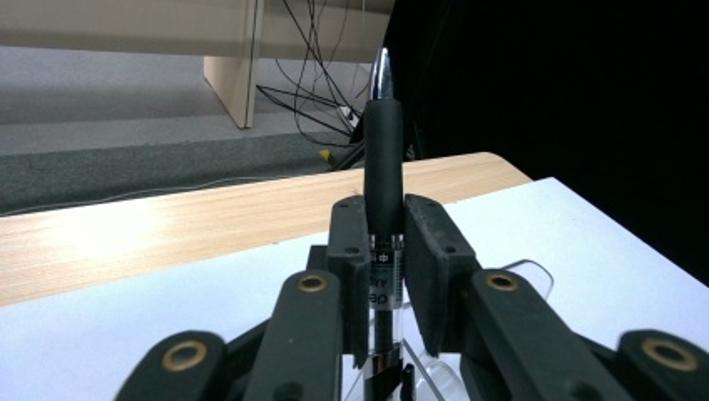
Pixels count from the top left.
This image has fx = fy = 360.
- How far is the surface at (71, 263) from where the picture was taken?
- Roughly 24.4 centimetres.
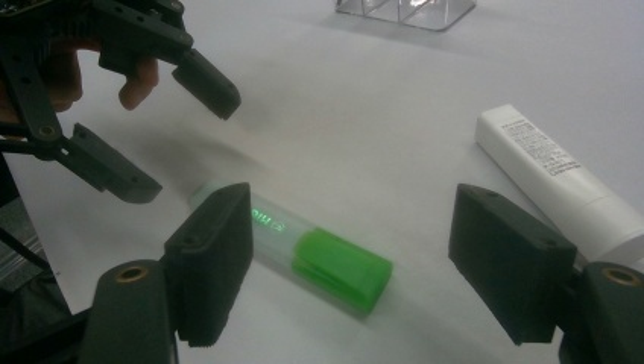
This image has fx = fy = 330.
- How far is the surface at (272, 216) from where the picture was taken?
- Roughly 17.0 centimetres.
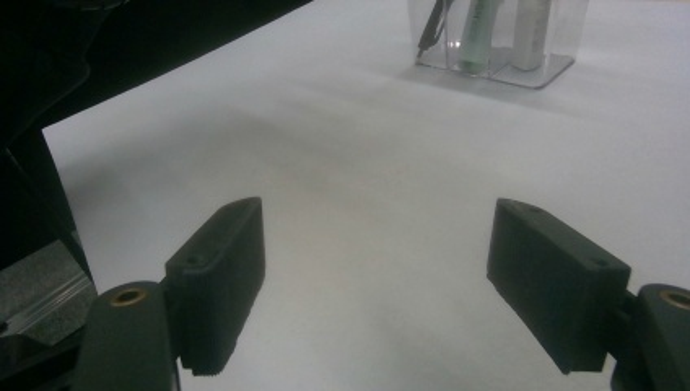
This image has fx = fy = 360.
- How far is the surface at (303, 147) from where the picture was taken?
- Roughly 28.3 centimetres.
